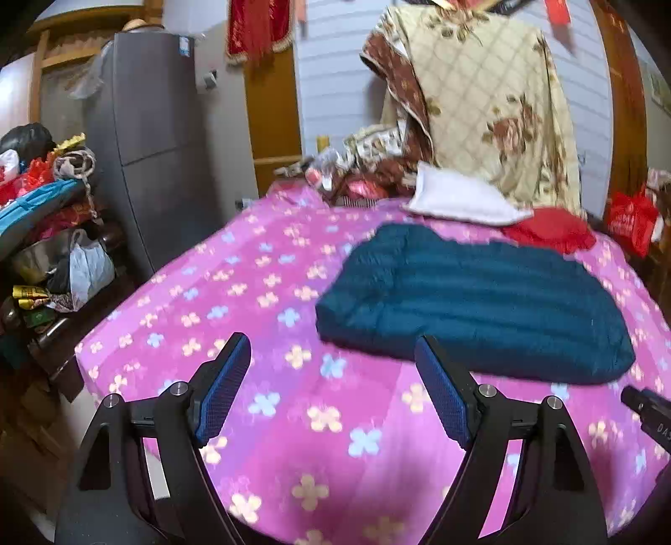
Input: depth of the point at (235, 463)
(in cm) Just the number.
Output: 21.6
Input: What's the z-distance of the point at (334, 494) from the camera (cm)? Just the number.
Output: 18.8
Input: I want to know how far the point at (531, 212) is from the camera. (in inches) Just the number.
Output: 24.2
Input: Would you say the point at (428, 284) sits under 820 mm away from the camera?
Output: Yes
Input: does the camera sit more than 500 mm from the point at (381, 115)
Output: Yes
